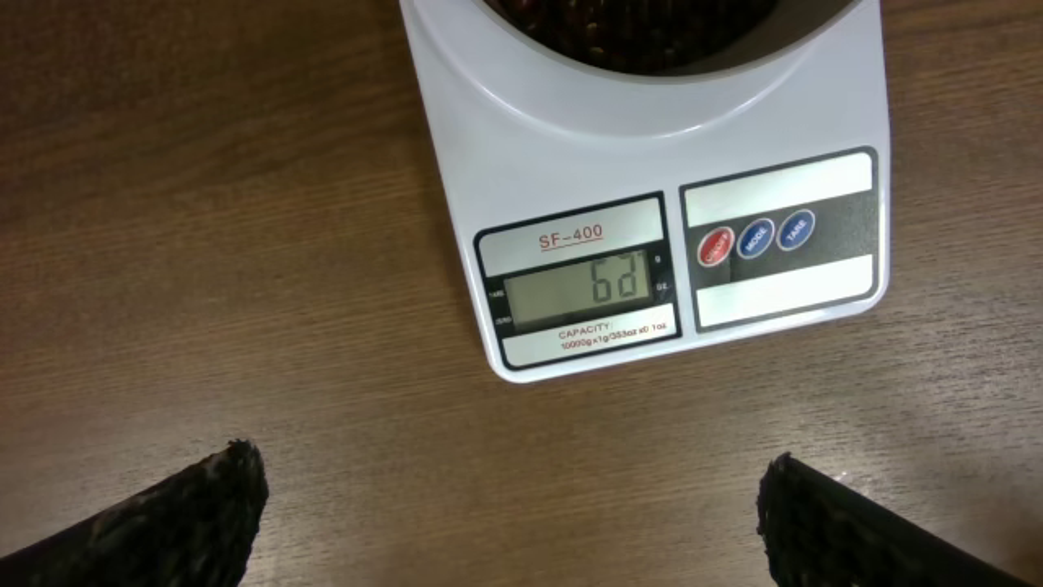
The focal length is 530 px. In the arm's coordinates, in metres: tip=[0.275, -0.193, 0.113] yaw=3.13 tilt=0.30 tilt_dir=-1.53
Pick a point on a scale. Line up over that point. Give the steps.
Scale: at (668, 198)
Where the gripper would land: (524, 341)
Gap right in the image: about 0.049 m
Gap up in the image: about 0.054 m
Image right, in the arm's axes = (cos(yaw), sin(yaw)) = (cos(3.13), sin(3.13)) = (-1.000, 0.012)
Image up, in the arm's axes = (-sin(yaw), cos(yaw)) = (-0.012, -1.000)
Move = gap right * image right + gap up * image up = 0.049 * (-1.000, 0.012) + 0.054 * (-0.012, -1.000) = (-0.050, -0.053) m
New position = tip + move = (0.275, -0.193) + (-0.050, -0.053) = (0.225, -0.246) m
Distance to move = sqrt((-0.050)^2 + (-0.053)^2) = 0.073 m
Lined up to begin with (within 0.02 m)? 0.073 >= 0.02, so no
